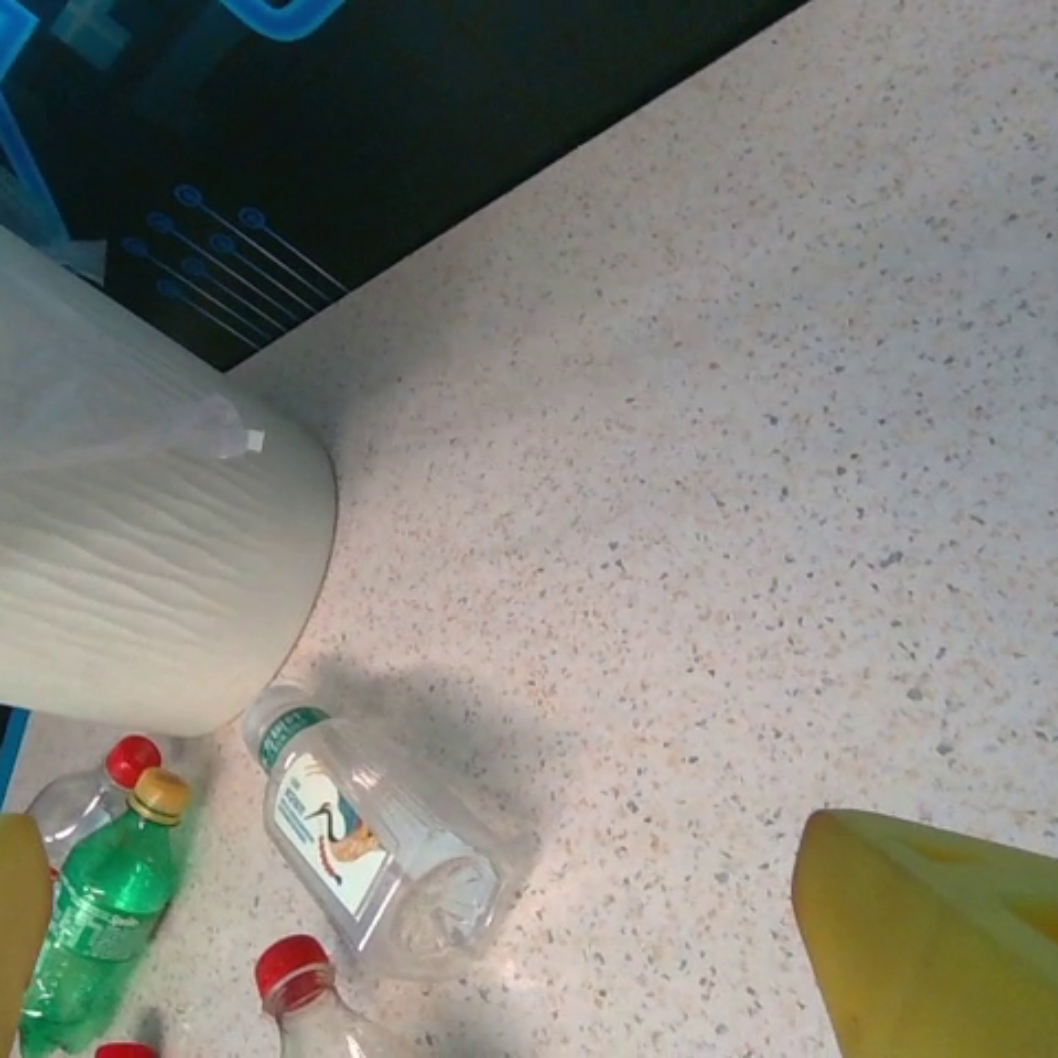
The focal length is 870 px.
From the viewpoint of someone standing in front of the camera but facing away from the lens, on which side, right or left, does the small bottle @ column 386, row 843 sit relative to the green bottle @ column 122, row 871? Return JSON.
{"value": "right"}
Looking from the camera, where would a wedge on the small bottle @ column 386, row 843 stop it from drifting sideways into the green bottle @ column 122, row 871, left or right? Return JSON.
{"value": "left"}
